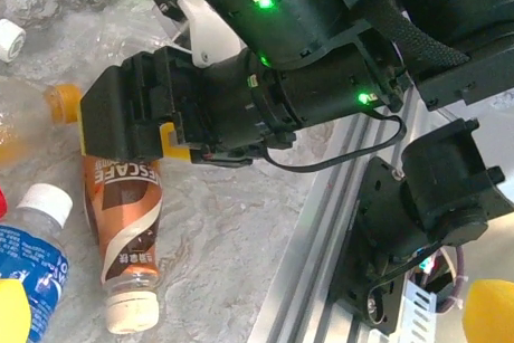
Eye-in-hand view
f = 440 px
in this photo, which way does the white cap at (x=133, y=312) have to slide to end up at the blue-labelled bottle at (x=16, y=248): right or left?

left

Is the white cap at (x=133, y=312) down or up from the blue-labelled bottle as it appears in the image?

down

